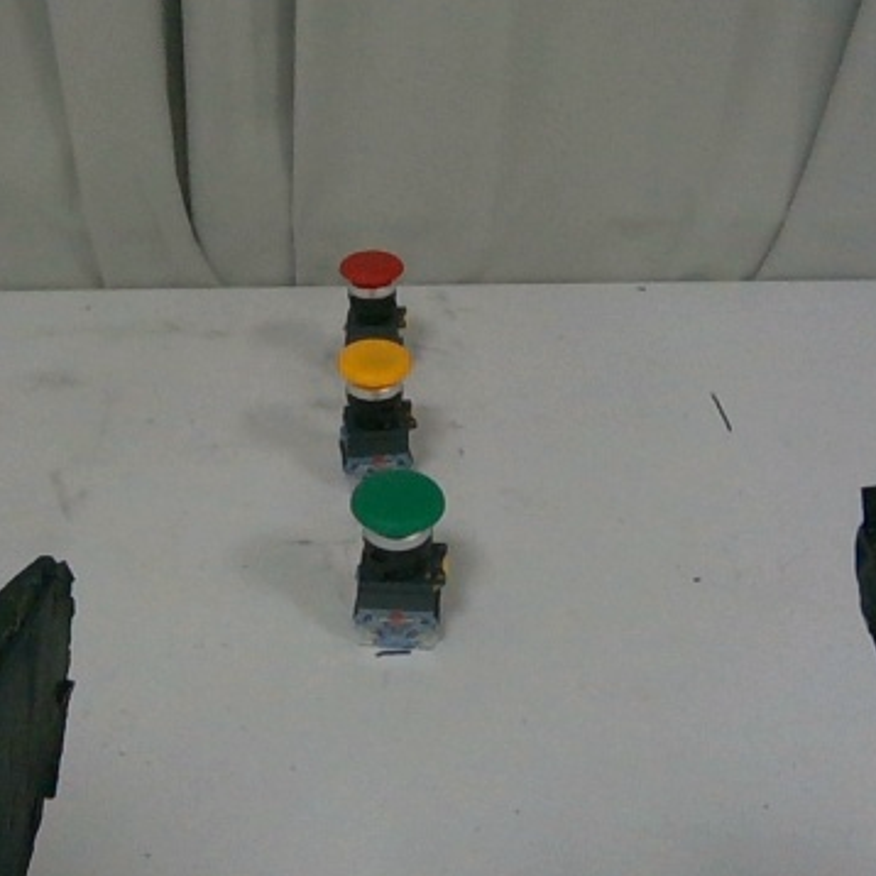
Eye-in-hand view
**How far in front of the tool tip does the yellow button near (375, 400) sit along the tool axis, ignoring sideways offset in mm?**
It's 331 mm.

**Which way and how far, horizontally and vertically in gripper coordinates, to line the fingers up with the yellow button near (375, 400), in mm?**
It's 4 mm to the right and 199 mm down in the gripper's frame.

